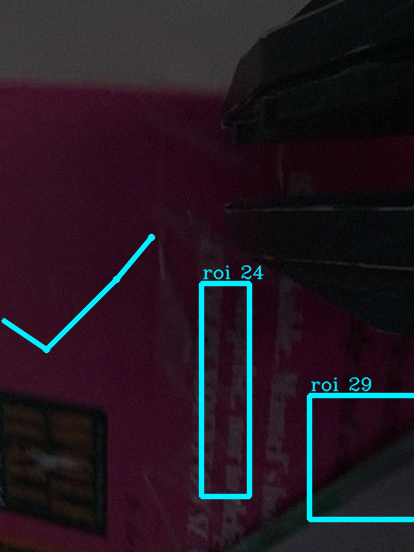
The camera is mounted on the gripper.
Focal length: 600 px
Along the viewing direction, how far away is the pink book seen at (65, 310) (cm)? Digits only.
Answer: 12.7
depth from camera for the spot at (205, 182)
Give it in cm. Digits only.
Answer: 11.2
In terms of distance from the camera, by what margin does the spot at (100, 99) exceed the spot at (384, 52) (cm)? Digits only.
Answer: 5.1
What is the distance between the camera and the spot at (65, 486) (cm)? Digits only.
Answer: 14.0
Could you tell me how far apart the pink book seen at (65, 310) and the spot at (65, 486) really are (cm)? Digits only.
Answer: 4.3
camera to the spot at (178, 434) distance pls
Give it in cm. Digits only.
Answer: 12.9
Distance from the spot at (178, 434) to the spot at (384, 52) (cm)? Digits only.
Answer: 9.2
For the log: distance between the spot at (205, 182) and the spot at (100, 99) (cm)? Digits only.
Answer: 2.6
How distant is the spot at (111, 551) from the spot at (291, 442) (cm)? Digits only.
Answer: 5.4
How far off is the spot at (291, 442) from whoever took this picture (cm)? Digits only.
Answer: 12.3
